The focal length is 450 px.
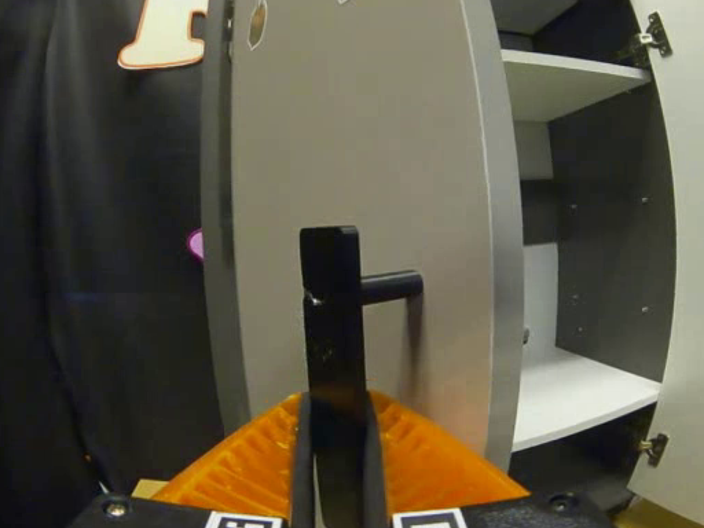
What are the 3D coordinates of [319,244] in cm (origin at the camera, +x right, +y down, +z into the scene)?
(-1.0, -0.7, 13.3)

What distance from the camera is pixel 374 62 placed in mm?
160

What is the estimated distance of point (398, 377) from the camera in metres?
0.166

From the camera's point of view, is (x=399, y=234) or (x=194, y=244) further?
(x=194, y=244)

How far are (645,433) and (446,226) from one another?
1.906 ft

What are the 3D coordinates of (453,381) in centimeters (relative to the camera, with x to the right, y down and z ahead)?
(3.4, 4.5, 14.1)

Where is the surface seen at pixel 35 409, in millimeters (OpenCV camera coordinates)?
(-544, 319, 591)

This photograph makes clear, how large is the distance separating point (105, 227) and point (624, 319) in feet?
2.821

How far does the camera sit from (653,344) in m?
0.480

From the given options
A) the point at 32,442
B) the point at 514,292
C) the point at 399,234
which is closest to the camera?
the point at 514,292

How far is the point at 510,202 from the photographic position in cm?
12.4

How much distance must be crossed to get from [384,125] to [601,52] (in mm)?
539

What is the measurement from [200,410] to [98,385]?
20.7 centimetres

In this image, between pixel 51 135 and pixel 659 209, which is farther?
pixel 51 135

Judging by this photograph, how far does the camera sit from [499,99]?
12.1 cm

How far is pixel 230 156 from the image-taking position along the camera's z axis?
0.310 m

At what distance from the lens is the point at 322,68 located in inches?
7.55

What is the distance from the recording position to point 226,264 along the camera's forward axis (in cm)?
31.6

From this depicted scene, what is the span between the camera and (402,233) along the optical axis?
158 millimetres

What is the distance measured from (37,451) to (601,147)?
3.534ft

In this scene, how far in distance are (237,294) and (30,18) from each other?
2.574 ft

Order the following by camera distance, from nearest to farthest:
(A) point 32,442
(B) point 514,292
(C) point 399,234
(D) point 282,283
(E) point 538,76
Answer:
(B) point 514,292, (C) point 399,234, (D) point 282,283, (E) point 538,76, (A) point 32,442
